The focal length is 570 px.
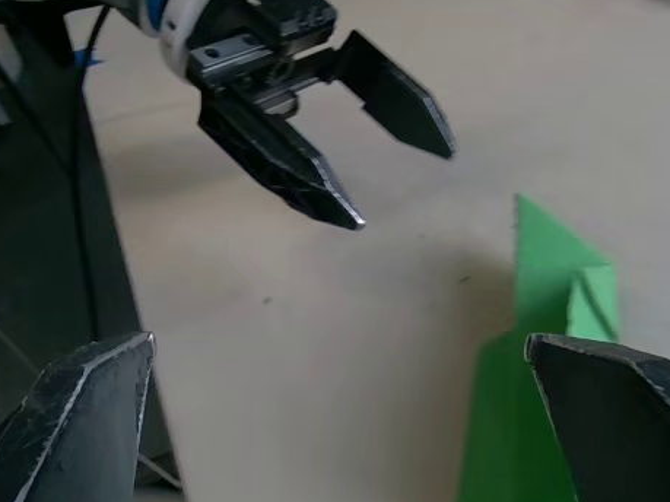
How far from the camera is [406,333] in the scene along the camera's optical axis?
0.833 ft

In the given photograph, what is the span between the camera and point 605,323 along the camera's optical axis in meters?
0.209

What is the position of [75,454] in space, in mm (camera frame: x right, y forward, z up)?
(-32, 68, -25)

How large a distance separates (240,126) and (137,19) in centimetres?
7.9

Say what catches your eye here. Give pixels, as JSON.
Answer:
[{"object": "wedge", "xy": [534, 432]}]

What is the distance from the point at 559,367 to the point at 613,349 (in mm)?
12

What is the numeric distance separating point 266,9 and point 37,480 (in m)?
0.217

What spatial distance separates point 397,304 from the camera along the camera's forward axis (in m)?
0.267

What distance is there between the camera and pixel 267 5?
239 millimetres

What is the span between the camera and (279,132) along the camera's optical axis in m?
0.230

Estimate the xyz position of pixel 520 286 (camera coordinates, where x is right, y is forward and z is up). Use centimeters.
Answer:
(6.8, 21.3, -1.3)

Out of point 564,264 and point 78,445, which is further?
point 564,264

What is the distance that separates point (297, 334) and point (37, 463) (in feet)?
0.668

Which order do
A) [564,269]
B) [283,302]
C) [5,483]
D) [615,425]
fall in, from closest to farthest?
[5,483] → [615,425] → [564,269] → [283,302]

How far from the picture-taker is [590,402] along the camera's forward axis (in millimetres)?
86

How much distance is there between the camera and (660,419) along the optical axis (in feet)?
0.230

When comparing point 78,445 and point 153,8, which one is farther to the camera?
point 153,8

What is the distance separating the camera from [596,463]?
0.277 ft
